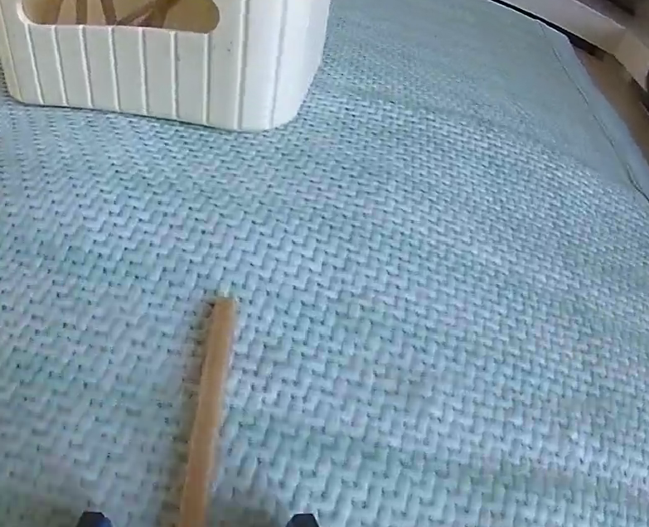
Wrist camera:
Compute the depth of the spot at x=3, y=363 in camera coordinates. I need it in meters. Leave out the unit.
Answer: 0.126
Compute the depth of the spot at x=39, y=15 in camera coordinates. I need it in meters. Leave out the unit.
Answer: 0.191
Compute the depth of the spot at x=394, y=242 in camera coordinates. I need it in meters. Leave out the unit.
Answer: 0.196
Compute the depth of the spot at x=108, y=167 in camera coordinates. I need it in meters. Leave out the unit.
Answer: 0.193
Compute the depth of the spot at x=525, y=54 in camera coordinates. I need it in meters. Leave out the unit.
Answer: 0.441
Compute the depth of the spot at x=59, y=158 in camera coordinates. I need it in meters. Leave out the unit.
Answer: 0.193
